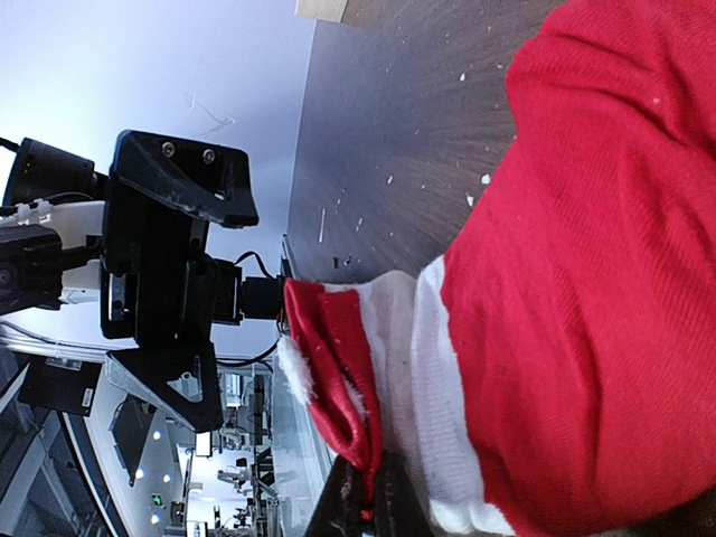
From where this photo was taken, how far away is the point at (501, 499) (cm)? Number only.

6.3

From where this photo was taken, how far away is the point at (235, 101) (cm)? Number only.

62.1

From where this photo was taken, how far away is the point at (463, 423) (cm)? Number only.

8.0

